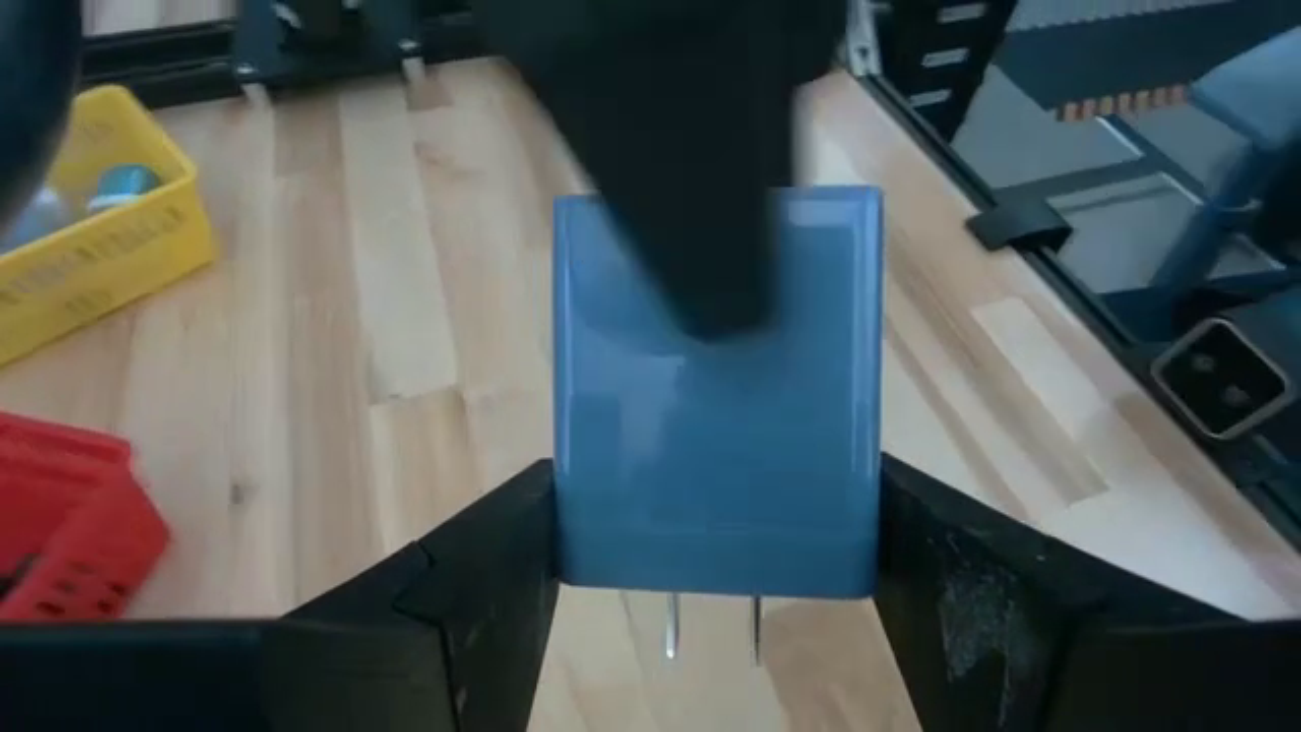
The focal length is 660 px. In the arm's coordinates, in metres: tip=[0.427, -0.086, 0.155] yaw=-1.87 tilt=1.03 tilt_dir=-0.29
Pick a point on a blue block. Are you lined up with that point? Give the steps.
Blue block: pixel (720, 436)
Where the gripper would land if lowered vertically: (715, 487)
Gap right in the picture ≈ -0.001 m
Gap up in the picture ≈ -0.006 m (as if seen from straight overhead; perspective puts the point's pixel above the landing spot)
Picture right, in the arm's axes = (cos(yaw), sin(yaw)) = (cos(-1.87), sin(-1.87)) = (-0.295, -0.956)
Picture up, in the arm's axes = (-sin(yaw), cos(yaw)) = (0.956, -0.295)
Move = gap right × picture right + gap up × picture up = -0.001 × (-0.295, -0.956) + (-0.006) × (0.956, -0.295) = (-0.005, 0.003) m
New position = tip + move = (0.427, -0.086) + (-0.005, 0.003) = (0.422, -0.083) m
Distance to move = √((-0.005)² + 0.003²) = 0.006 m
Lined up (within 0.02 m)? 0.006 < 0.02, so yes
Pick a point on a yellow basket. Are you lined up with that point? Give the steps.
Yellow basket: pixel (106, 261)
Where the gripper would land if lowered vertically: (715, 487)
Gap right in the picture ≈ -0.282 m
Gap up in the picture ≈ 0.188 m
Picture right, in the arm's axes = (cos(yaw), sin(yaw)) = (cos(-1.87), sin(-1.87)) = (-0.295, -0.956)
Picture up, in the arm's axes = (-sin(yaw), cos(yaw)) = (0.956, -0.295)
Move = gap right × picture right + gap up × picture up = -0.282 × (-0.295, -0.956) + 0.188 × (0.956, -0.295) = (0.263, 0.214) m
New position = tip + move = (0.427, -0.086) + (0.263, 0.214) = (0.690, 0.128) m
Distance to move = √(0.263² + 0.214²) = 0.339 m
Lined up (within 0.02 m)? 0.339 ≥ 0.02, so no
